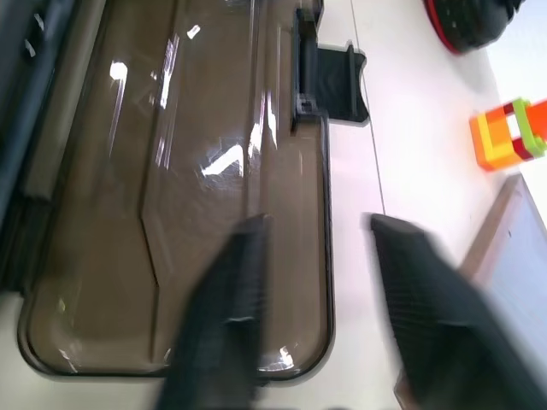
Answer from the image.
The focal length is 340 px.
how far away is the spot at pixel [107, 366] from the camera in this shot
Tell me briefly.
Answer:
3.7in.
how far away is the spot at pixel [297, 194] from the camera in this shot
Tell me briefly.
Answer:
5.0in.
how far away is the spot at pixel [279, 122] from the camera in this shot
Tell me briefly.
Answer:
5.4in.
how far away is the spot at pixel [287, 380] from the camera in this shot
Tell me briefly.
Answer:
4.2in.
